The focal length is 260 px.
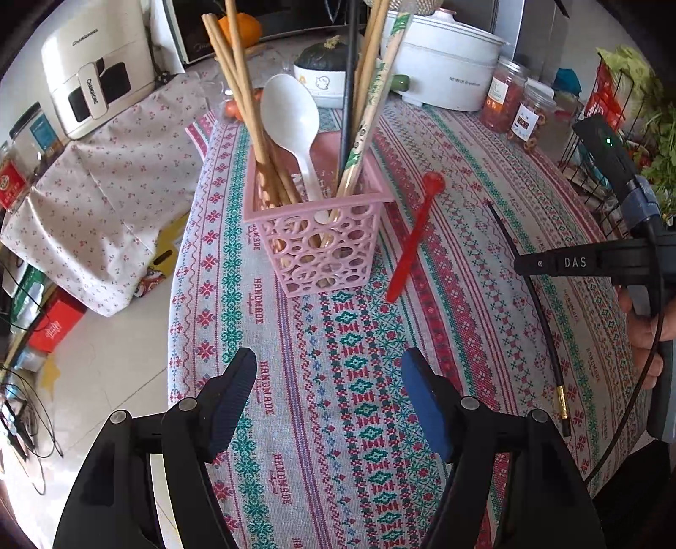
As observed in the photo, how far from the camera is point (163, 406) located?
0.453m

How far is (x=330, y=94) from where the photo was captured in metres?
0.320

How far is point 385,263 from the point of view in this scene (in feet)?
0.733

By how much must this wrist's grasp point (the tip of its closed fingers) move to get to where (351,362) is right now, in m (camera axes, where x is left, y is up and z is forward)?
(-0.016, -0.023, 0.056)

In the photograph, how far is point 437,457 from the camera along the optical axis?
0.482ft

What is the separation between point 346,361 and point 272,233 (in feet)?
0.349

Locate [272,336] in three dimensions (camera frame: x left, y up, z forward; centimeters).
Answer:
(4.5, -4.0, 19.6)

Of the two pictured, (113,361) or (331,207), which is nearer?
(331,207)

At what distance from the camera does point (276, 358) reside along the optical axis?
18.9 cm

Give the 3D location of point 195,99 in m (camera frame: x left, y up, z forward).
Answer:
(0.281, 0.386, 0.381)

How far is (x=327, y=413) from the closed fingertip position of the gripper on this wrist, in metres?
0.068

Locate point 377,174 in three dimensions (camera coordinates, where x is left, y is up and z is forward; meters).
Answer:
(-0.026, 0.062, 0.134)

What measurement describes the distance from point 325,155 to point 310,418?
18.9cm

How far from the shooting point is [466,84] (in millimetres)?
293

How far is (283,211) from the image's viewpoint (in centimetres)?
12.3

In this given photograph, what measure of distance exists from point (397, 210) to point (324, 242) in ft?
0.424

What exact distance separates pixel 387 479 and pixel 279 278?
166 mm

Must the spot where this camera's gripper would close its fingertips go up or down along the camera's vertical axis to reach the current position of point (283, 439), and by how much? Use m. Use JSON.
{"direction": "down", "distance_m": 0.076}

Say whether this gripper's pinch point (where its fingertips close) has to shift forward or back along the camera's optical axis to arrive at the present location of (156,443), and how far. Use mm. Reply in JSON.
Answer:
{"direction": "back", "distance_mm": 73}

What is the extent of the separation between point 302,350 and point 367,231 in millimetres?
101

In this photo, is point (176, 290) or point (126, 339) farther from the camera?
point (126, 339)

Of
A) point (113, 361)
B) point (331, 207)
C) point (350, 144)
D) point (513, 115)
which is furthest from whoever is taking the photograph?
point (113, 361)

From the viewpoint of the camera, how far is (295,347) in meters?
0.192

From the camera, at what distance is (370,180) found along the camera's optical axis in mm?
142

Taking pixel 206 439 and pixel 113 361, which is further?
pixel 113 361

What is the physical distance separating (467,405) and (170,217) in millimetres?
595

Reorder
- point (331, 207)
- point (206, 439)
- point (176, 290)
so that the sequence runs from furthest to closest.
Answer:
point (176, 290) > point (331, 207) > point (206, 439)
